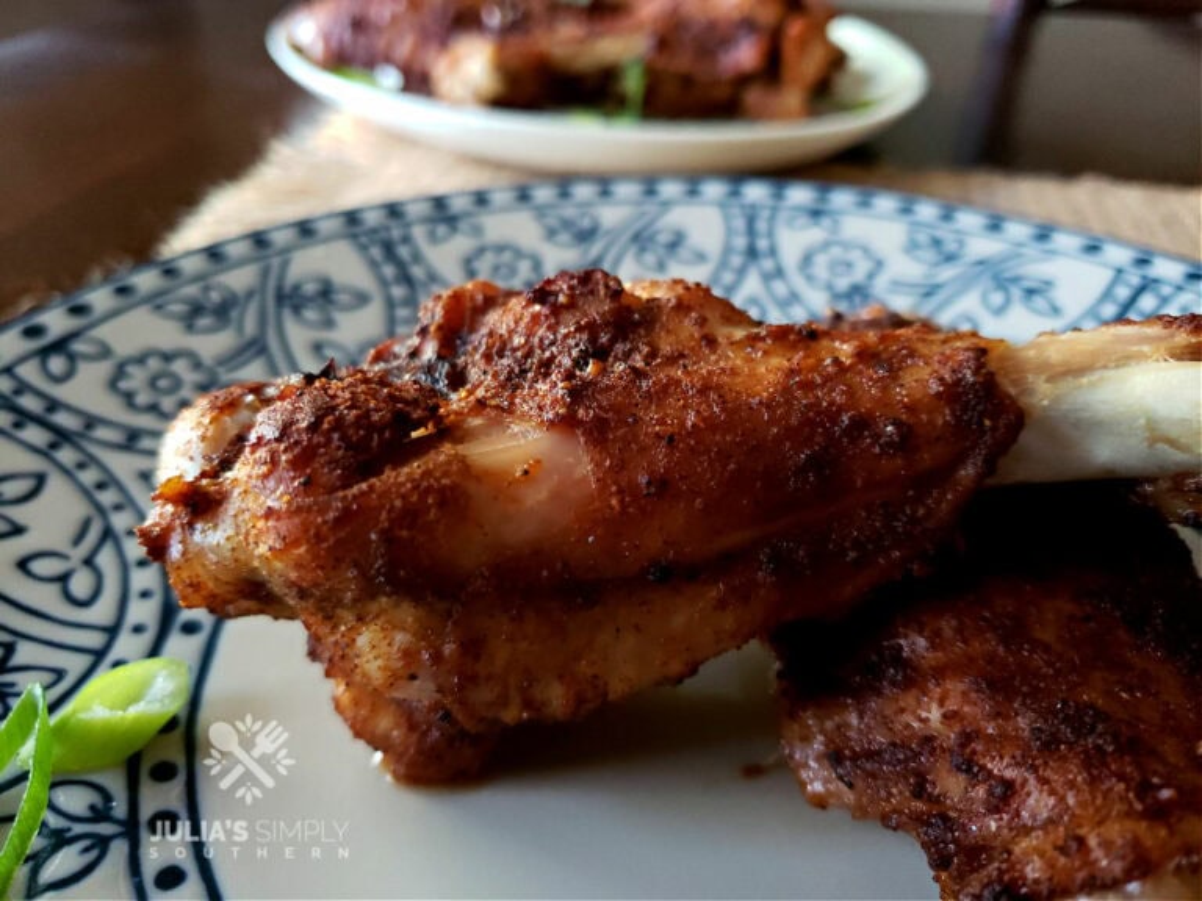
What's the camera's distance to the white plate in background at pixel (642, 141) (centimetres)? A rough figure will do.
64cm
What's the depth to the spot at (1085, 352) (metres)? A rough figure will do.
0.35m
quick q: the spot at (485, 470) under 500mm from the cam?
Yes
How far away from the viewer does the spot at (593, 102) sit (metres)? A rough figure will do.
0.75m
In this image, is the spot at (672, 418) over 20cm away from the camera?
Yes
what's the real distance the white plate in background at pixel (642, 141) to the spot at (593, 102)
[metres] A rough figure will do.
0.12m
